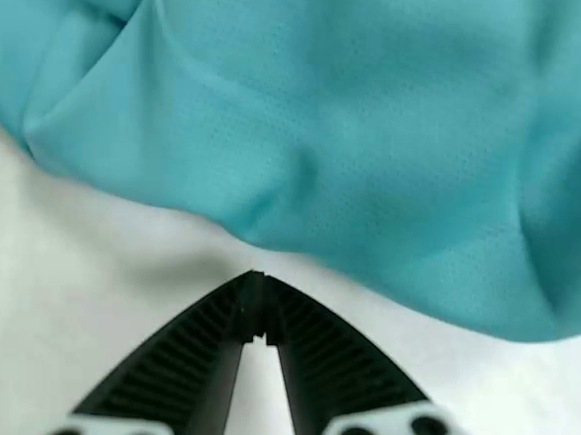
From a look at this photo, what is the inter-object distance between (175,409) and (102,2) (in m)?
0.139

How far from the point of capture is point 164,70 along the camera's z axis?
14.5 cm

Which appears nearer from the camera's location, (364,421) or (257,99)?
(364,421)

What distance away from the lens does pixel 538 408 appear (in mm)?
139

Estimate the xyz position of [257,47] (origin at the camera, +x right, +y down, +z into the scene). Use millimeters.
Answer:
(-10, -53, 141)

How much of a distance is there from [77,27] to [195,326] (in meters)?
0.118

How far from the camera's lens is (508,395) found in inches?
5.53

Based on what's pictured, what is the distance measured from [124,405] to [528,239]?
12.4cm

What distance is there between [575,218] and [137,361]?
0.131 meters

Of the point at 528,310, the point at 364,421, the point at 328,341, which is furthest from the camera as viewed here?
the point at 528,310

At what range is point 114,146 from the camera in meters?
0.148

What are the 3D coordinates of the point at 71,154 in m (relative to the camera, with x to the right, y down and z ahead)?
(-0.073, -0.021, 0.148)

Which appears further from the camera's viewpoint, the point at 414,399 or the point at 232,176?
the point at 232,176

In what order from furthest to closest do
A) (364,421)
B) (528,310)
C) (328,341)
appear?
(528,310)
(328,341)
(364,421)

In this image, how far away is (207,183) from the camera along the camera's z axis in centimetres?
14.3

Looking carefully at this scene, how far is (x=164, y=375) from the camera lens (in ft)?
0.295

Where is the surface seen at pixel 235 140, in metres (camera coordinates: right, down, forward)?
(-0.018, -0.025, 0.144)

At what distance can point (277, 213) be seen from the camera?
0.477 feet

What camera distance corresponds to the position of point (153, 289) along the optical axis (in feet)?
0.492

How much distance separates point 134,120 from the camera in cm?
14.8

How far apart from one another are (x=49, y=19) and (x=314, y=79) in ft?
0.316

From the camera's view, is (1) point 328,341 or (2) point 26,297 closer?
(1) point 328,341

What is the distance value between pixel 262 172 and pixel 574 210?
9.7cm
